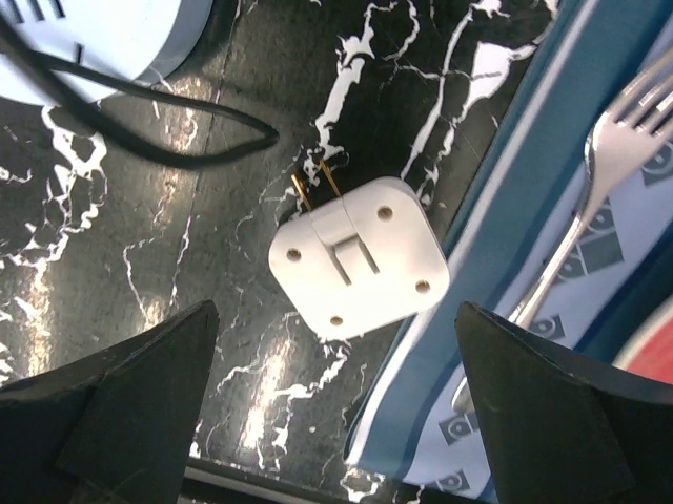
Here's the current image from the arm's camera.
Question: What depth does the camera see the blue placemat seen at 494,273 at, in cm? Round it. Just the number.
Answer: 18

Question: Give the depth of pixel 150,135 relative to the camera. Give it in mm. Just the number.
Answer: 162

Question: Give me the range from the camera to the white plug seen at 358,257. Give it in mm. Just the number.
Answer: 164

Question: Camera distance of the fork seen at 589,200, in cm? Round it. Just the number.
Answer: 16

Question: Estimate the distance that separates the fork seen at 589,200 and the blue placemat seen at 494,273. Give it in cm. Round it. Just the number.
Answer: 5

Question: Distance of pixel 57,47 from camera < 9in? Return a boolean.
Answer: true

